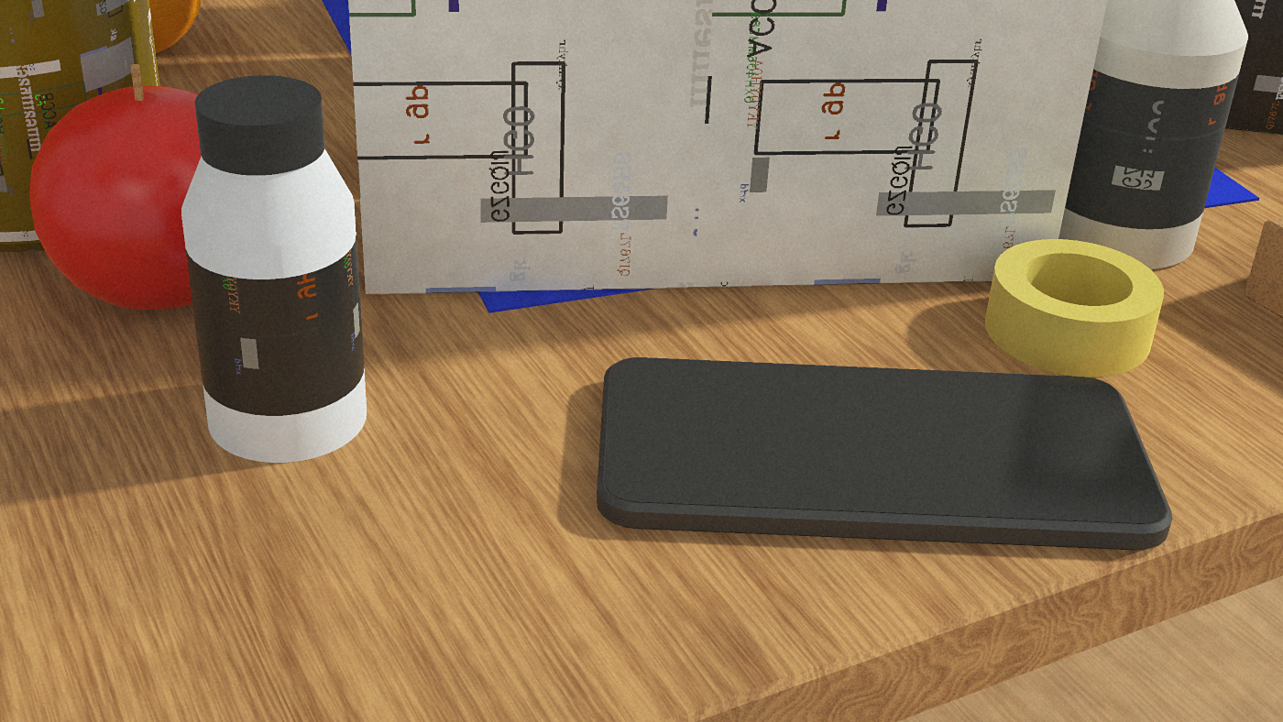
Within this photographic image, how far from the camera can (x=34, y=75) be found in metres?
0.477

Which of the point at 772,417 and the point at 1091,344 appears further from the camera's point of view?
the point at 1091,344

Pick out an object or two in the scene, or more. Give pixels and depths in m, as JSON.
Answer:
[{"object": "phone", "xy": [875, 454], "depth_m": 0.424}]

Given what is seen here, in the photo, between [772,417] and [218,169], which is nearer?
[218,169]

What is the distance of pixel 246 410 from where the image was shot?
0.416 metres

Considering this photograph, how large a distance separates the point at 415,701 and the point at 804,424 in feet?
0.447

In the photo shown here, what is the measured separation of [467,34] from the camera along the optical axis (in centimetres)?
45.3

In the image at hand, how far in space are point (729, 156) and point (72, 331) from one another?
0.201m

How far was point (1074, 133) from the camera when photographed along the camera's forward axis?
1.616ft

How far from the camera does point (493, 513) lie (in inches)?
16.12

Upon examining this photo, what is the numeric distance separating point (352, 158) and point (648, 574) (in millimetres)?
246

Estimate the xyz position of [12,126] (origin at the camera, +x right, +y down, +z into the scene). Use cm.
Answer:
(-18.8, -7.0, 48.3)

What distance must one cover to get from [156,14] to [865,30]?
29.5 cm

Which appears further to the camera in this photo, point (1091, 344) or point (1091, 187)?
point (1091, 187)

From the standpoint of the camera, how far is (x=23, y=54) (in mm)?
473

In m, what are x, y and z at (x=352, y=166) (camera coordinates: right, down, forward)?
(-0.102, -0.069, 0.572)

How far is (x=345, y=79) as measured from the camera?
0.637m

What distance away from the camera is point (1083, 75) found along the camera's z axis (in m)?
0.482
